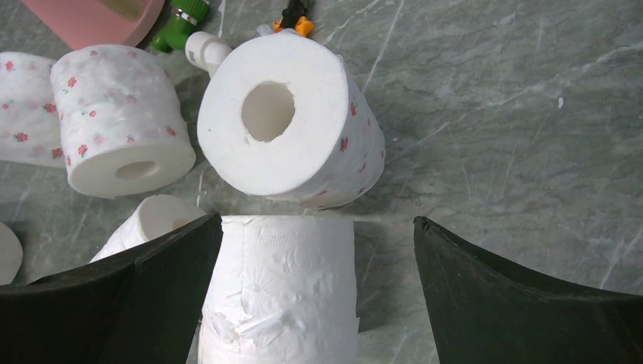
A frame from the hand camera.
Q: In a coordinate system for this image where y increases upward, would the plain roll at (280,318) get a lower y value than the rose-dotted paper towel roll at (128,151)?
A: yes
Q: To help a person at the camera spot the plain roll at (280,318), should I tell them it's left or right of the rose-dotted paper towel roll at (128,151)?
A: right
Q: In Hebrew reading order, which of the rose-dotted paper towel roll at (128,151) or the plain roll at (280,318) would be read last?
A: the rose-dotted paper towel roll
